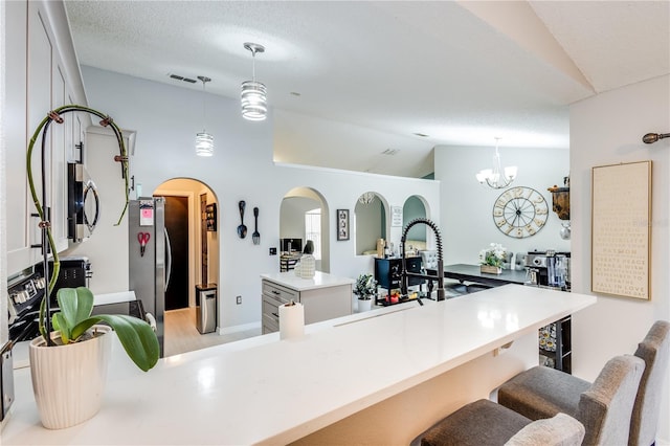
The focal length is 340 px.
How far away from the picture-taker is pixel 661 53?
1.93m

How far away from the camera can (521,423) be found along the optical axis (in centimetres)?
130

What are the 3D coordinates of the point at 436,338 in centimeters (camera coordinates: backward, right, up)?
(-117, 35, -40)

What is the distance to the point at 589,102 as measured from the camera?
98.8 inches

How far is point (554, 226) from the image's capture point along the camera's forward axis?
6297mm

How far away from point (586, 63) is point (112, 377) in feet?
9.55

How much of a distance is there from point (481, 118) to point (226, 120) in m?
3.45

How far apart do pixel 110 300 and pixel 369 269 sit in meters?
4.63

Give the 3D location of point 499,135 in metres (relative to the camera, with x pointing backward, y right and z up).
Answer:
(-5.30, 2.58, 1.37)

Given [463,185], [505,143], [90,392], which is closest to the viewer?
[90,392]

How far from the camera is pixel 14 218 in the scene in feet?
3.15

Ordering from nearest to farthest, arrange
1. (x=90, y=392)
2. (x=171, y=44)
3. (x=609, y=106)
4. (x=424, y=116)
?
(x=90, y=392), (x=609, y=106), (x=171, y=44), (x=424, y=116)

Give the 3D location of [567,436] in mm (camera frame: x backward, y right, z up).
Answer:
(-735, 505, -462)

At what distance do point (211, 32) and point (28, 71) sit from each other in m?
2.03

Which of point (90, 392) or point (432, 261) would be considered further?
point (432, 261)

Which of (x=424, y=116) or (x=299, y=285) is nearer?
(x=299, y=285)

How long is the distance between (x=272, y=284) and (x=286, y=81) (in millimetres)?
2351

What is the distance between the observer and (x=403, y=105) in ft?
14.3

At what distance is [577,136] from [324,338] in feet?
8.48

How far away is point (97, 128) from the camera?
280cm

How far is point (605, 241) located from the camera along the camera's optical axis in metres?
2.37

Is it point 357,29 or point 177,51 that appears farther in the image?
point 177,51

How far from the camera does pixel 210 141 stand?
12.1 ft
